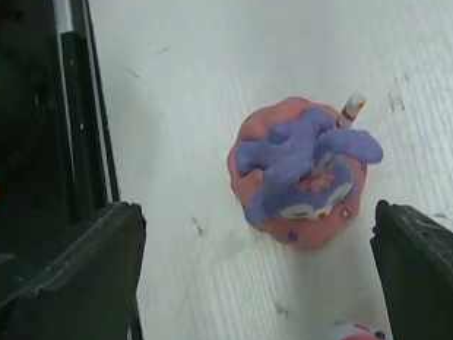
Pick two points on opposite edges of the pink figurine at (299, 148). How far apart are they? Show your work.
Real size ~ 6.1 cm
Endpoints: (282, 100), (331, 236)
Apparent size = sqrt((331 - 282)**2 + (236 - 100)**2) = 145 px
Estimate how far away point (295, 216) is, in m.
0.22
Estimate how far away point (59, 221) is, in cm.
26.6
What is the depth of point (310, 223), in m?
0.22
